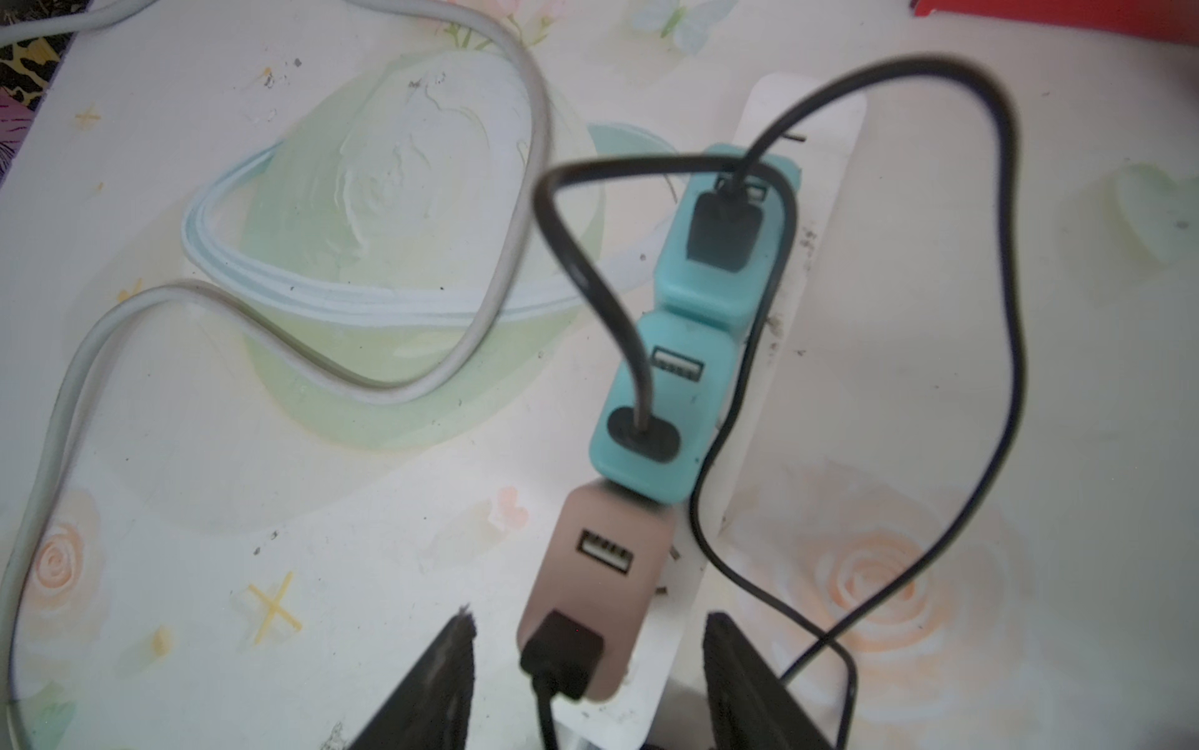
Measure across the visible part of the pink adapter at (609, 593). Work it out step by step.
Actual size ≈ 2.6 cm
Edge pixels: (540, 568), (648, 608)
Size in pixels = √((648 - 540)² + (608 - 568)²) = 115 px
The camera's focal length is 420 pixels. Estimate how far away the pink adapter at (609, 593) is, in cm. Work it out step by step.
Distance from the camera = focal length × actual size / size in pixels = 420 × 2.6 / 115 = 9.5 cm
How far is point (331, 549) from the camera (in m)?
0.19
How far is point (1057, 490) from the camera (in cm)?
13.9
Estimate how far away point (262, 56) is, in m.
0.24
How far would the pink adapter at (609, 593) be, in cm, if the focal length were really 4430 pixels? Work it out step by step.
Distance from the camera = focal length × actual size / size in pixels = 4430 × 2.6 / 115 = 100.2 cm
